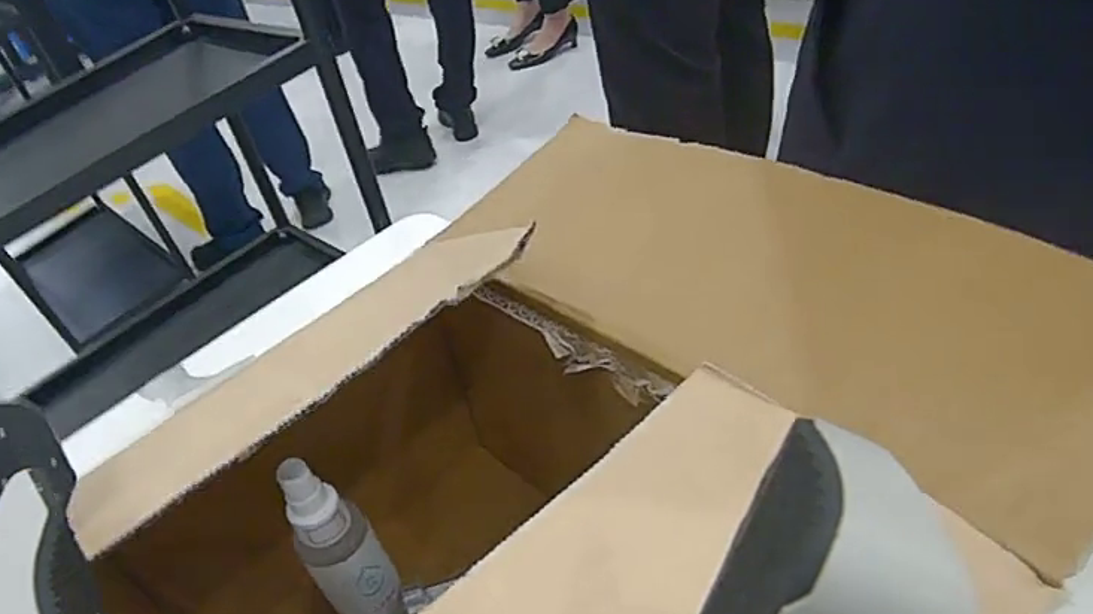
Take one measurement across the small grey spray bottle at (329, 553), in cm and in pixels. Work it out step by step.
Physical size ≈ 3.4 cm
Edge pixels: (306, 567), (371, 528)
Apparent size = sqrt((371 - 306)^2 + (567 - 528)^2) = 76 px
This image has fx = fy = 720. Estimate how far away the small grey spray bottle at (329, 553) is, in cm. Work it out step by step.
Distance = focal length * physical size / apparent size = 720 * 3.4 / 76 = 32.2 cm
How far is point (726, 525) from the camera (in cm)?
20.5
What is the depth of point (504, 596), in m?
0.208
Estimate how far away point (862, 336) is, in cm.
24.8
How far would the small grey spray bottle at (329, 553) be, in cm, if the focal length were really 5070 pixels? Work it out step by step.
Distance = focal length * physical size / apparent size = 5070 * 3.4 / 76 = 226.8 cm
